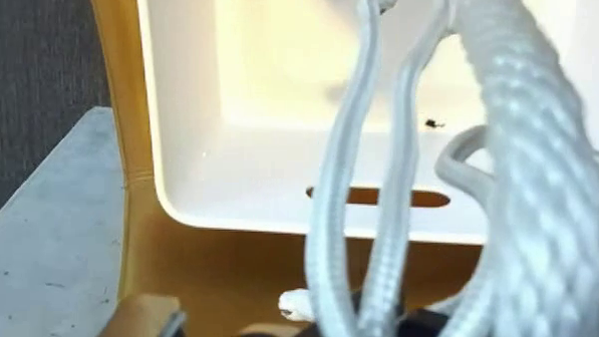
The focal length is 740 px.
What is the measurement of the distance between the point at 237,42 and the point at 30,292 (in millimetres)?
412

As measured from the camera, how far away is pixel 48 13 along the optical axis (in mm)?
1313

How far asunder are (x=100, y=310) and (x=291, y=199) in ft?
1.205

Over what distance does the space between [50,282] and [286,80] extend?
1.365 ft

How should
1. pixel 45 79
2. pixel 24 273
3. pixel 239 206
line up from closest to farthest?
pixel 239 206 < pixel 24 273 < pixel 45 79

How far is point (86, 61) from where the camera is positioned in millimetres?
1349

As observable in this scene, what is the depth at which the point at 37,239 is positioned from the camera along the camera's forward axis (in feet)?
3.016

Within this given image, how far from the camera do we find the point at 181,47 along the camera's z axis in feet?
1.645

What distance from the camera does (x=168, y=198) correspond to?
479mm

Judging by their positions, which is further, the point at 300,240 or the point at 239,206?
the point at 300,240

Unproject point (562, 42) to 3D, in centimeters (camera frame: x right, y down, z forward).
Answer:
(19.6, -9.3, 57.7)

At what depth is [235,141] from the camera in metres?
0.612

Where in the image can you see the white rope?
(535,182)

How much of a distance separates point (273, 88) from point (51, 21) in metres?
0.853

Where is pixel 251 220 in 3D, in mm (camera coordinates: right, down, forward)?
(-32, 34, 484)

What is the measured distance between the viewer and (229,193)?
52.4 centimetres

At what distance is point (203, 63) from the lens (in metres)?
0.560

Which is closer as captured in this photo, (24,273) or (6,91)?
(24,273)
